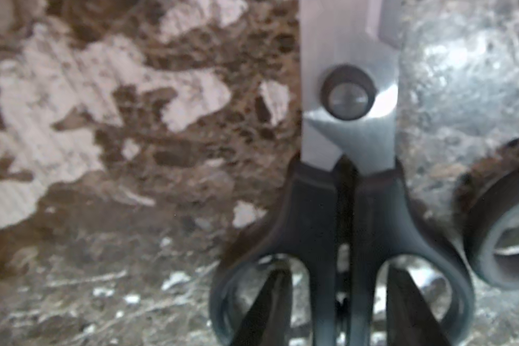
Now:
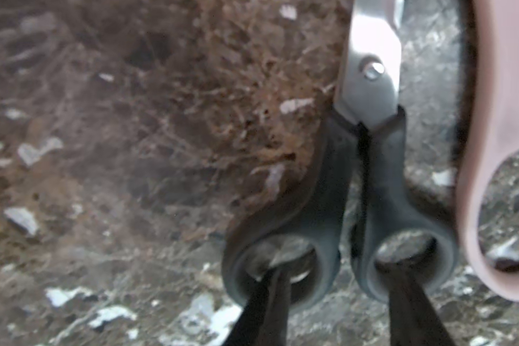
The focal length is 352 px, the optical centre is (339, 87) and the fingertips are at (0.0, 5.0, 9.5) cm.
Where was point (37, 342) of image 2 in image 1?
[181, 267]
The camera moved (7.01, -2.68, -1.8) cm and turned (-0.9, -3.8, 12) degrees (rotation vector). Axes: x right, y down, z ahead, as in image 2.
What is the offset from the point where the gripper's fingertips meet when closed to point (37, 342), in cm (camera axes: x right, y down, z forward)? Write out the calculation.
In image 1: (181, 267)
Lens distortion: small
Corrected for the turn = (181, 267) rotated by (0.9, 3.8, -12) degrees = (248, 282)
Disparity in x = 248 - 37 = 211 px
Pixels from centre = 248 - 339 = -91 px
Depth = (focal length * move right - pixels from centre * move ahead) / disparity = (352 * 7.01 - (-91) * (-1.8)) / 211 = (2467.52 - 163.8) / 211 = 2303.72 / 211 = 10.9 cm
Right of the camera ~ -9.4 cm
Down from the camera ~ 7.4 cm
From the fingertips = (right, down, depth) - fingertips = (-9.4, 7.4, 10.9) - (0.0, 5.0, 9.5) = (-9.4, 2.4, 1.4) cm
Between the fingers? no
